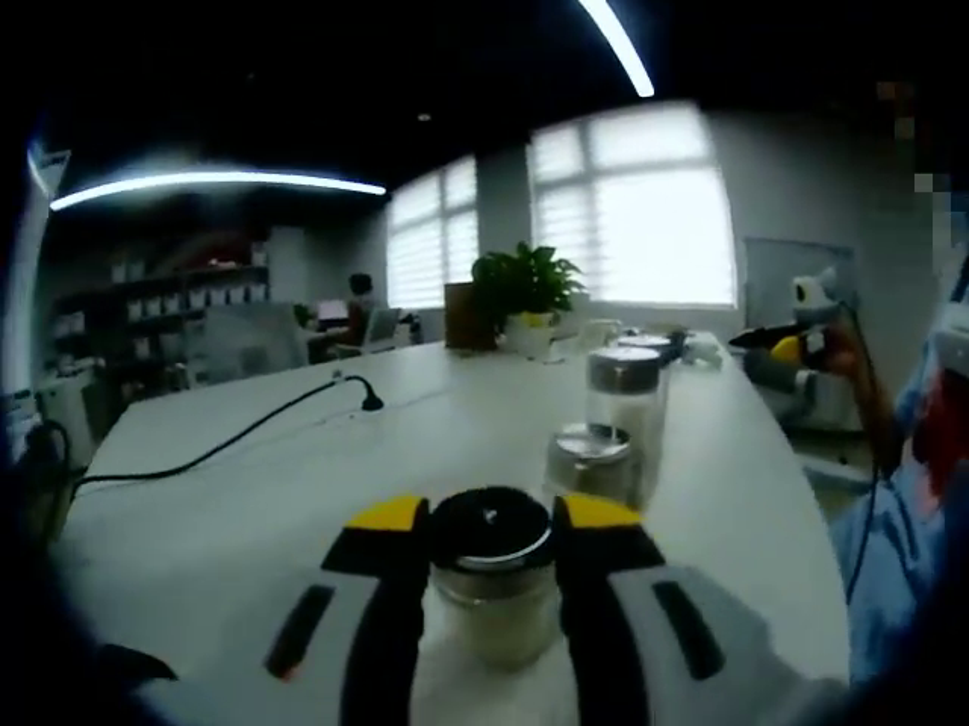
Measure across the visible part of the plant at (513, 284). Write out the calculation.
Actual size: about 35.4 cm
Endpoints: (475, 296), (576, 267)
Apparent size = sqrt((576 - 475)^2 + (296 - 267)^2) = 105 px
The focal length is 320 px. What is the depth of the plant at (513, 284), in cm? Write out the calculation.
Depth = focal length * actual size / apparent size = 320 * 35.4 / 105 = 107.9 cm
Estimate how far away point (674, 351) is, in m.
0.754
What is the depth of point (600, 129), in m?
2.155
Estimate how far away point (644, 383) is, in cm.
19.6
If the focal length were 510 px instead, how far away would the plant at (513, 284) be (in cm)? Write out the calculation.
Depth = focal length * actual size / apparent size = 510 * 35.4 / 105 = 171.9 cm
